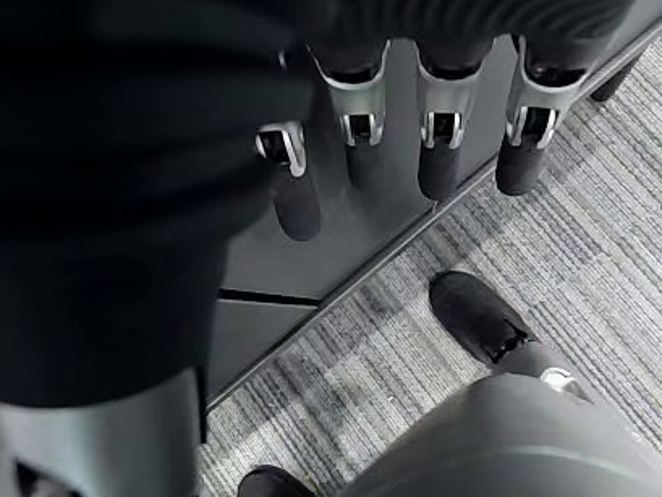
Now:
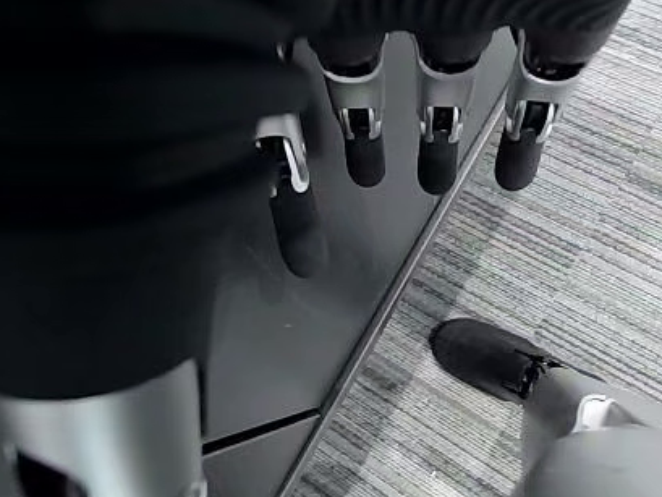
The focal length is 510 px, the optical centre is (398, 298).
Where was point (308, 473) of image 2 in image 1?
[280, 358]
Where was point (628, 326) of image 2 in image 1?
[614, 335]
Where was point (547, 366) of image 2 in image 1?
[527, 341]
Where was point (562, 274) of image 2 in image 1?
[575, 267]
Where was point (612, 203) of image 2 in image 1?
[649, 218]
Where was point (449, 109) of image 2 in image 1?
on the gripper
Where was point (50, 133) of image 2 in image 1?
on the gripper
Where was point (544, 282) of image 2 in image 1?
[556, 268]
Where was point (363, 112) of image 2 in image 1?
on the gripper
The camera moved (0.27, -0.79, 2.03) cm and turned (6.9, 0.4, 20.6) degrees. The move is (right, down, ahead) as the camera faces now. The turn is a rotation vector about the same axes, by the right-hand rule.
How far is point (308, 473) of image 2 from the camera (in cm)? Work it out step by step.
Match in image 1: (280, 358)
Lens distortion: small
With the camera's turn undone = (280, 358) rotated by (-6.9, -0.4, -20.6) degrees = (314, 460)
Shift in y = 460 - 473 = -13 px
Pixels from centre = 460 - 298 = 162 px
Depth = (focal length · move down - pixels from centre · move ahead) / shift = (510 · (-0.79) - 162 · 2.03) / (-13) = (-402.9 - 328.86) / (-13) = -731.76 / (-13) = 56.3 cm
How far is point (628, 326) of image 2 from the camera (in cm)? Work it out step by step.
Match in image 1: (614, 335)
Lens distortion: small
With the camera's turn undone = (614, 335) rotated by (-6.9, -0.4, -20.6) degrees = (621, 317)
Shift in y = 317 - 326 = -9 px, too small to triangulate
Depth ≈ 53.1 cm
